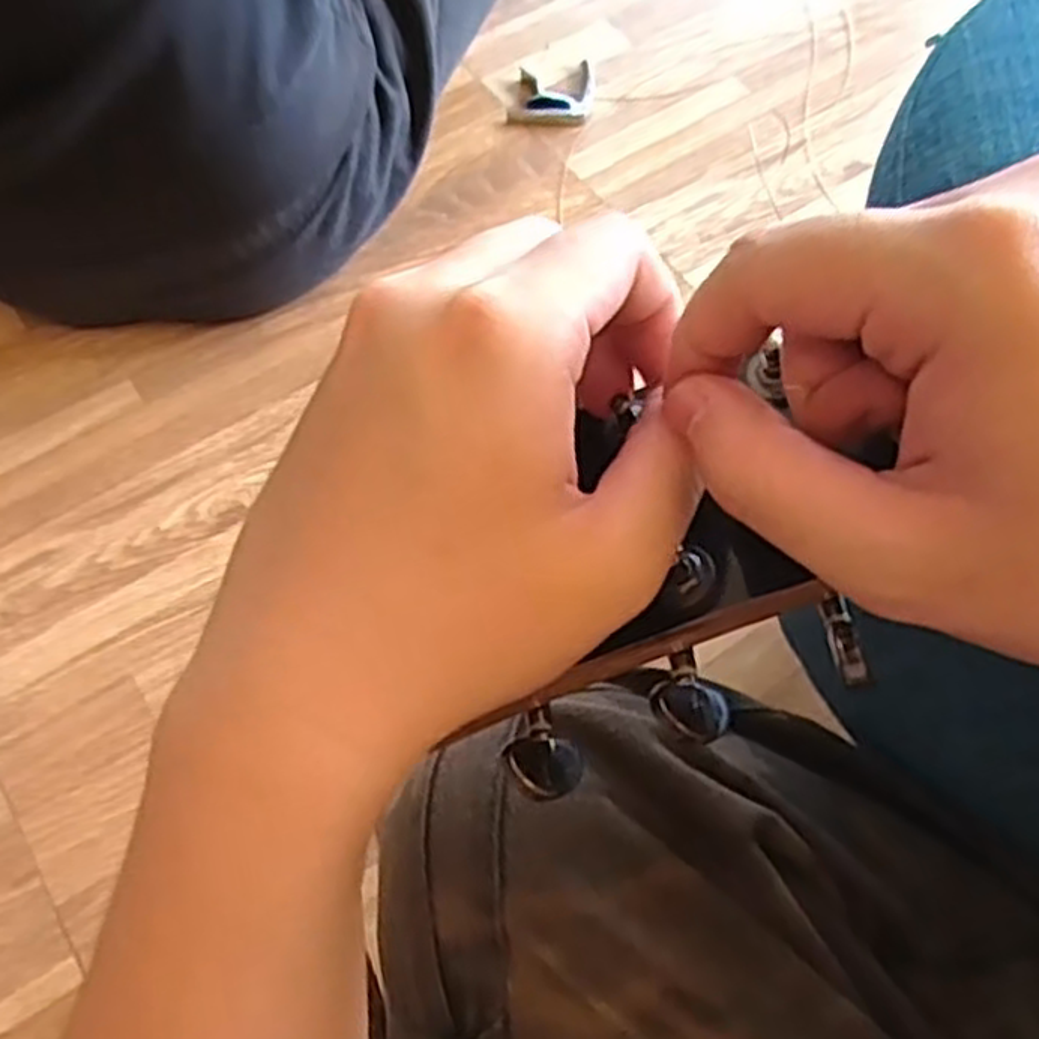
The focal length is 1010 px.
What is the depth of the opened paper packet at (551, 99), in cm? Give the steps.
Edge pixels: (507, 107), (591, 107)
Physical size ≈ 7.4 cm
Size in pixels = 591 - 507 = 84 px
Distance = focal length * physical size / size in pixels = 1010 * 7.4 / 84 = 89.0 cm
